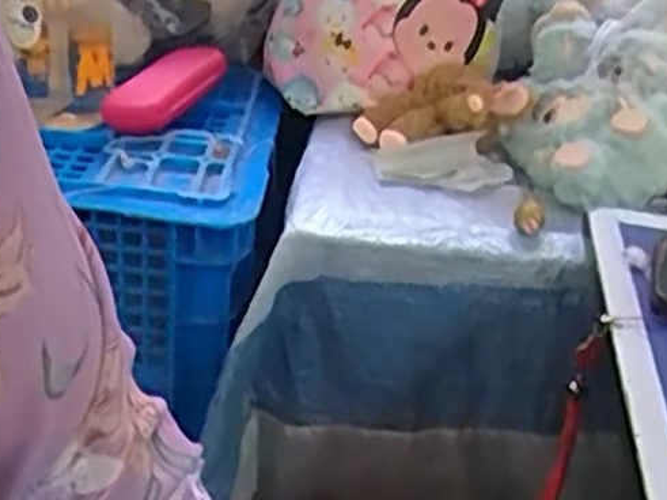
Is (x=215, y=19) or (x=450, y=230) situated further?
(x=215, y=19)

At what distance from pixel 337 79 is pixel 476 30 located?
0.116m

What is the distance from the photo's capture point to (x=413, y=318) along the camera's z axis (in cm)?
64.8

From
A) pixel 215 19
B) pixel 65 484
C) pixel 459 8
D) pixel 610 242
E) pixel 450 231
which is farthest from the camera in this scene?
pixel 215 19

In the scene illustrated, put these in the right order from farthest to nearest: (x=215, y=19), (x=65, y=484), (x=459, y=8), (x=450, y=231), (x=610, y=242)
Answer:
(x=215, y=19), (x=459, y=8), (x=450, y=231), (x=610, y=242), (x=65, y=484)

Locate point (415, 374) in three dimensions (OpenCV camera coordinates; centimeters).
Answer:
(5.7, 8.8, 66.6)

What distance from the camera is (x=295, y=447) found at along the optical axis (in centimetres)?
71.6

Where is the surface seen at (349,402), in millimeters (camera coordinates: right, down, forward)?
(12, 109, 676)

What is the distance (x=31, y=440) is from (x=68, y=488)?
40 millimetres

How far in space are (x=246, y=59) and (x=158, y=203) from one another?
227 millimetres

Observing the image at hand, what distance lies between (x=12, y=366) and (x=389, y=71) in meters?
0.509

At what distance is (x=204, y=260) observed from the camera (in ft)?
2.131

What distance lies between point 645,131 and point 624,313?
0.181 m

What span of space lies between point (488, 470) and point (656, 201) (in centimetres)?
23.0

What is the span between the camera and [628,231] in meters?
0.622

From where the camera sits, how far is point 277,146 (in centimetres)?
75.8

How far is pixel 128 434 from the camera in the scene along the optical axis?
34.6 cm

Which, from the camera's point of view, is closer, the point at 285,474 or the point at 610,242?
the point at 610,242

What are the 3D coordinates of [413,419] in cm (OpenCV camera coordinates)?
(5.8, 12.1, 67.9)

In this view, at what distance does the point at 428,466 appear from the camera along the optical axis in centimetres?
68.6

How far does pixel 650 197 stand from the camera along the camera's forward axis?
668mm

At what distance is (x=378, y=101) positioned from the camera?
2.450 feet

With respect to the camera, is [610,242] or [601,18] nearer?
[610,242]
